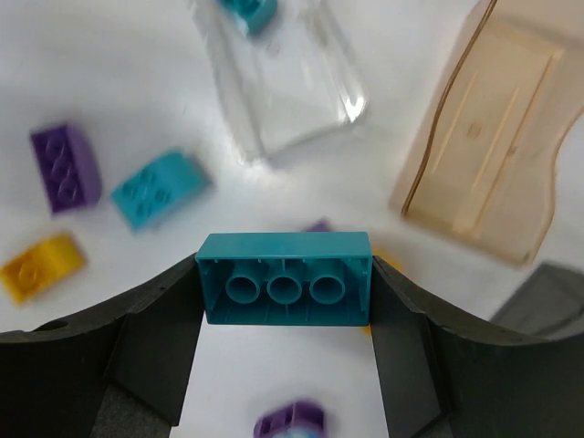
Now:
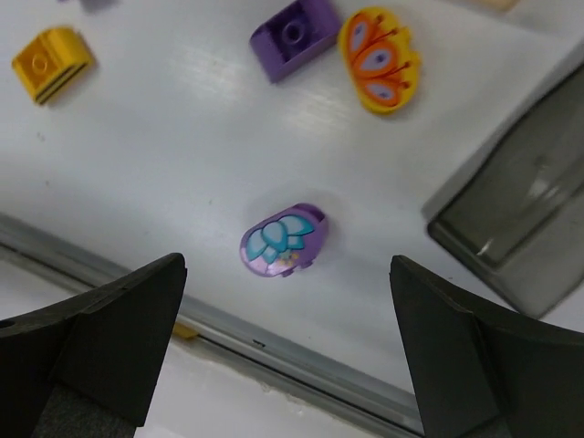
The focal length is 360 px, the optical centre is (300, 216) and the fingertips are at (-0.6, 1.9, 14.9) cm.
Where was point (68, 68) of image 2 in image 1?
[59, 276]
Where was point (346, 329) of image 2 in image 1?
out of view
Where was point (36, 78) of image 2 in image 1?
[22, 288]
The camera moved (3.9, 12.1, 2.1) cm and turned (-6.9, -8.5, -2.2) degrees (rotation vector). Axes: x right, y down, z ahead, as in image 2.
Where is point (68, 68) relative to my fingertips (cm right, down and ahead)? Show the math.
Match in image 1: (59, 276)
Lens distortion: small
With the camera's turn undone = (59, 276) rotated by (6.9, 8.5, 2.2) degrees = (131, 222)
Disparity in y = 222 - 68 = 154 px
Pixels from centre = 222 - 216 = 6 px
Depth = (focal length * move down - pixels from centre * move ahead) / disparity = (360 * 12.1 - 6 * 2.1) / 154 = (4356 - 12.6) / 154 = 4343.4 / 154 = 28.2 cm
Right of the camera: about -18.4 cm
Down from the camera: about -11.8 cm
Offset = (right, down, depth) - fingertips = (-18.4, -11.8, 28.2) - (-0.6, 1.9, 14.9) = (-17.8, -13.7, 13.3) cm
If I closed now, would that point be between the fingertips? no
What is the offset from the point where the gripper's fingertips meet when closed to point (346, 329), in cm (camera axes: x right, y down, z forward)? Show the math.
Match in image 1: out of view, so can't triangulate
Depth by eye: about 28.3 cm
Right of the camera = (x - centre x) * depth / focal length = (346 - 300) * 28.3 / 360 = 3.6 cm
Down from the camera = (y - centre y) * depth / focal length = (329 - 216) * 28.3 / 360 = 8.9 cm
Offset = (right, down, depth) - fingertips = (3.6, 8.9, 28.3) - (-0.6, 1.9, 14.9) = (4.2, 7.0, 13.4) cm
If I closed now, would that point be between the fingertips? no
